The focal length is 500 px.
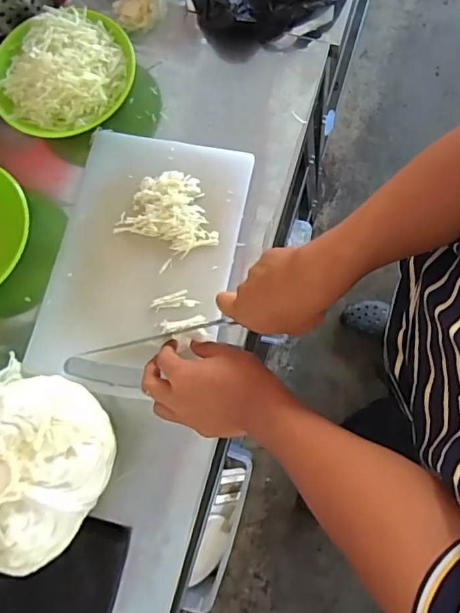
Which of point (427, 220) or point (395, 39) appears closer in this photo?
point (427, 220)

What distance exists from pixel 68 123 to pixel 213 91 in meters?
0.179

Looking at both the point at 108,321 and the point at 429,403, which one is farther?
the point at 108,321

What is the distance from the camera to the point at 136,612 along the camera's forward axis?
0.601 meters

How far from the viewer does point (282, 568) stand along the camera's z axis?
1.338 meters

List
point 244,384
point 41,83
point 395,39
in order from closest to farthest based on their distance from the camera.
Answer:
point 244,384, point 41,83, point 395,39

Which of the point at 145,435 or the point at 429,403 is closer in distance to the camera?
the point at 429,403

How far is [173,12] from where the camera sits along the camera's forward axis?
632mm

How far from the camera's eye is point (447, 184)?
36.9 cm

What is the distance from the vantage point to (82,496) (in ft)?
1.819

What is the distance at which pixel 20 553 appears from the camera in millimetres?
542

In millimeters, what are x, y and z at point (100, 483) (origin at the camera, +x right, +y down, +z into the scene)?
(-115, 158, 561)

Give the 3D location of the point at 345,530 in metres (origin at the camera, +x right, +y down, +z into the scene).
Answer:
(0.085, 0.147, 0.371)

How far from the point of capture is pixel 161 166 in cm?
62.4

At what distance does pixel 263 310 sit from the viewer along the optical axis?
0.489m

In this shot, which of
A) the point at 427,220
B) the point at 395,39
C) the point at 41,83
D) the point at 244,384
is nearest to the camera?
the point at 427,220

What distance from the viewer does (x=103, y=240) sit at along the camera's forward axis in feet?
2.074

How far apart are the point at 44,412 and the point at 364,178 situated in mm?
1067

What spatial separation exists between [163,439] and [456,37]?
1393mm

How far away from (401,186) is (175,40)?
1.435ft

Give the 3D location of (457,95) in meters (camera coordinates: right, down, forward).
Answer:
(0.674, -0.628, 1.281)

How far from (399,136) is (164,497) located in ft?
3.711

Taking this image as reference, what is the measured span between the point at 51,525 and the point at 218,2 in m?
0.584
